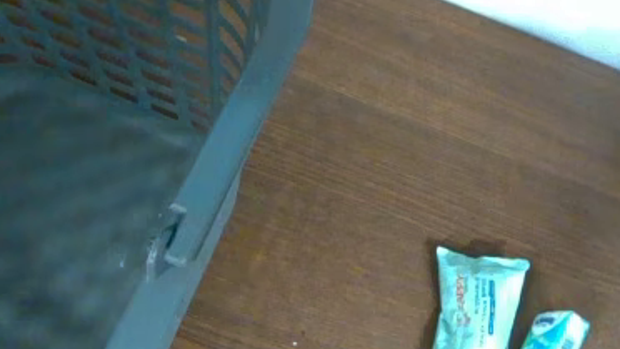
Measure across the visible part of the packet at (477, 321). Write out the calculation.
True size ≈ 6.6 cm
Opposite edges: (440, 318), (513, 324)
Apparent size = √((513 − 440)² + (324 − 318)²) = 73 px
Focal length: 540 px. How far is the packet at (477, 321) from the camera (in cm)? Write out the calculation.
Distance = focal length × true size ÷ apparent size = 540 × 6.6 ÷ 73 = 48.8 cm
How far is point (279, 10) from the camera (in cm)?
22.9
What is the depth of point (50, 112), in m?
0.471
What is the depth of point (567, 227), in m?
0.547
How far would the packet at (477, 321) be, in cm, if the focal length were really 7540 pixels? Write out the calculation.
Distance = focal length × true size ÷ apparent size = 7540 × 6.6 ÷ 73 = 681.7 cm
